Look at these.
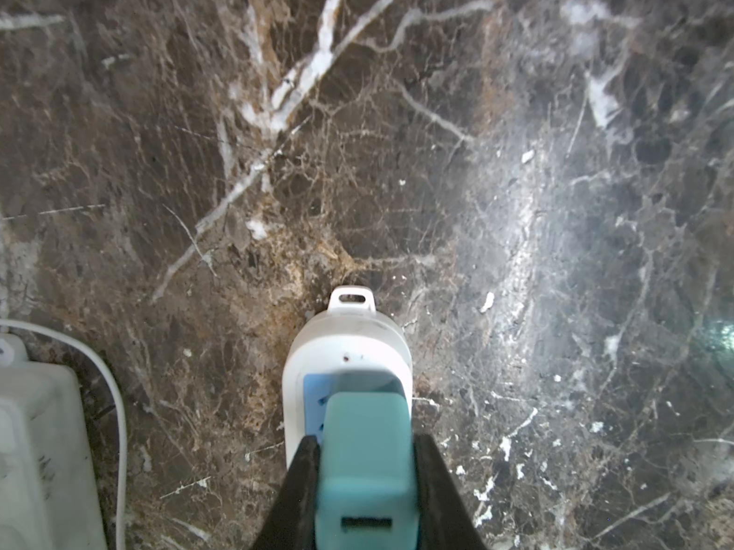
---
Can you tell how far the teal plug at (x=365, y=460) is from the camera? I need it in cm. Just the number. 7.8
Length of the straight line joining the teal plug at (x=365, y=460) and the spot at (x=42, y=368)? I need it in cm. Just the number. 16.7
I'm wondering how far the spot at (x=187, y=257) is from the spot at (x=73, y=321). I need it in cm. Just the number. 6.8
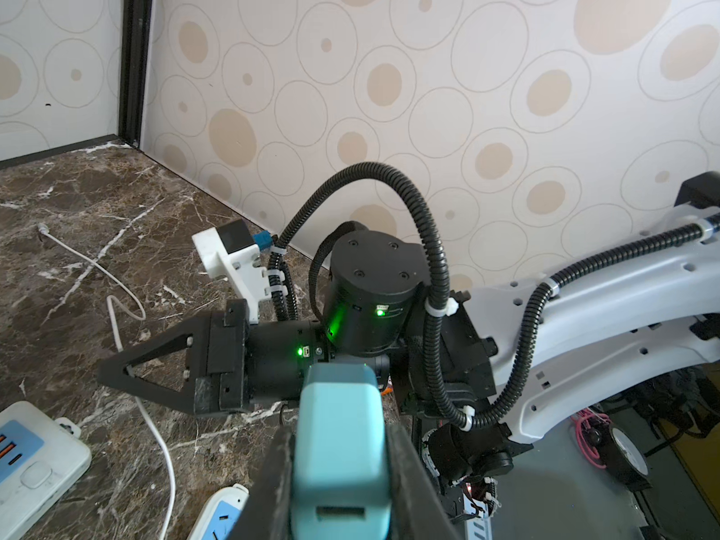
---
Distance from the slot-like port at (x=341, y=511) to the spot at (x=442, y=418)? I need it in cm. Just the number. 16.5
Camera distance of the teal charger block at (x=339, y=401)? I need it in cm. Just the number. 9.0
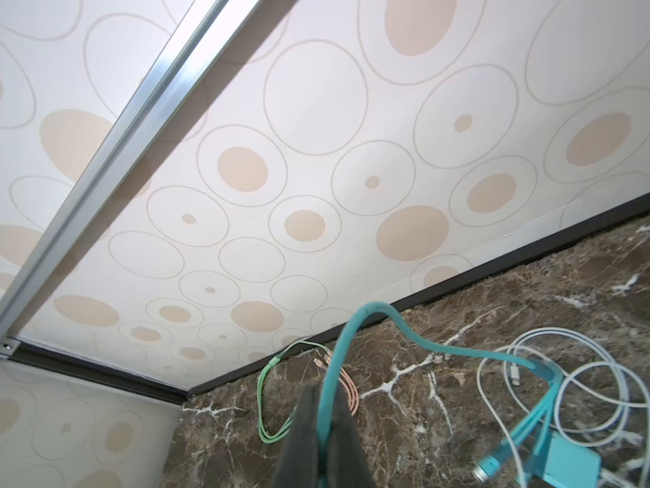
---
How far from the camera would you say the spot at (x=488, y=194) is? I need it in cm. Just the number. 35.3
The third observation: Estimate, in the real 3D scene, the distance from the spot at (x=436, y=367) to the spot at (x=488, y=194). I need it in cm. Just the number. 22.8
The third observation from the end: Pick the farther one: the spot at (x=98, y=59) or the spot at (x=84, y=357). spot at (x=84, y=357)
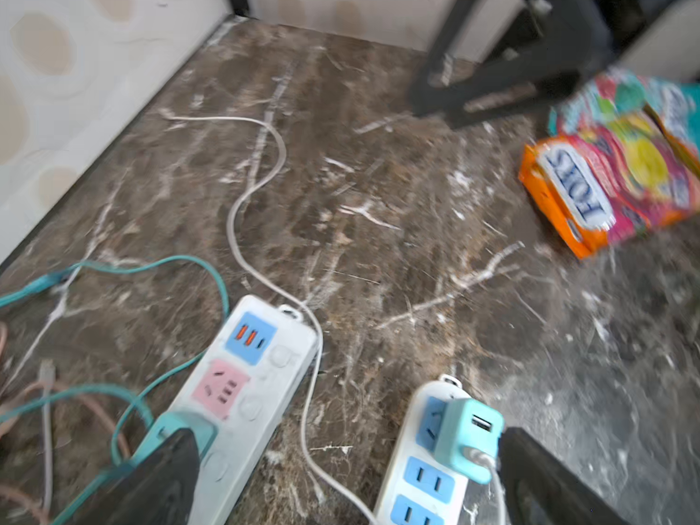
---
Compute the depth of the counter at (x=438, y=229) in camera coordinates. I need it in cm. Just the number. 33.6
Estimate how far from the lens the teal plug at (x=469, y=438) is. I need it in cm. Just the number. 18.8
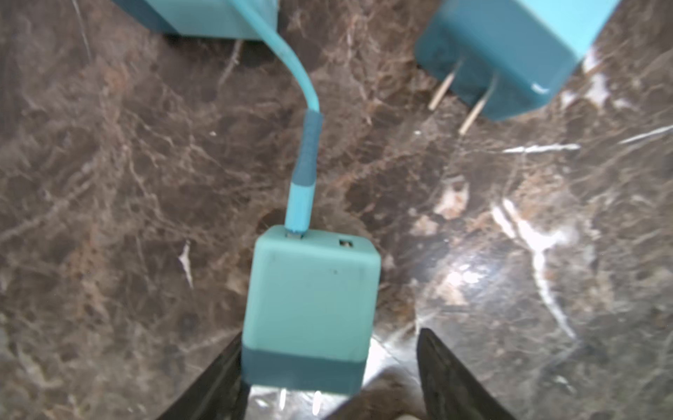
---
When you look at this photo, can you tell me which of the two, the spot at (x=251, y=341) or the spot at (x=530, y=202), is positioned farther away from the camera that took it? spot at (x=530, y=202)
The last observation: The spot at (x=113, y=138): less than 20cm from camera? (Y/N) Y
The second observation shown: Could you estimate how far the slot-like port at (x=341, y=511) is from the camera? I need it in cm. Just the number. 7.6
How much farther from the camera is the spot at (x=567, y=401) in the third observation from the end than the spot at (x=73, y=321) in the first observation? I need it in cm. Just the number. 13.5
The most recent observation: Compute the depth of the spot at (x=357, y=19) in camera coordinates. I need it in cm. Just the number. 8.5
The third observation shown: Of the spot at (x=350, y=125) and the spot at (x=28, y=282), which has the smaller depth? spot at (x=350, y=125)
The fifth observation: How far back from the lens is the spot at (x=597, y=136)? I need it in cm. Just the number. 9.3
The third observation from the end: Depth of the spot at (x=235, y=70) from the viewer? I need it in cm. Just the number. 25.0
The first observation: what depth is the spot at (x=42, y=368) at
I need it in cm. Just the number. 14.6
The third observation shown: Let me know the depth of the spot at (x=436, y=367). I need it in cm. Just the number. 37.8
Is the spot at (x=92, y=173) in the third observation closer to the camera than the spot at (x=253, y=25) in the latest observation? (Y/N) N
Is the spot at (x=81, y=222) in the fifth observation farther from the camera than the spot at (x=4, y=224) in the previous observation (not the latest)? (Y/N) N
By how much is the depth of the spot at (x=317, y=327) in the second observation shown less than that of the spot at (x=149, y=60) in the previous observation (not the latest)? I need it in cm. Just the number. 24.5
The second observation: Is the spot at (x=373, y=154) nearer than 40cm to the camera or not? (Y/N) N
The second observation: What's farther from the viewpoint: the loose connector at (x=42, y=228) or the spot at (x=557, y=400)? loose connector at (x=42, y=228)
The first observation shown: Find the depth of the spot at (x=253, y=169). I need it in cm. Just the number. 12.7
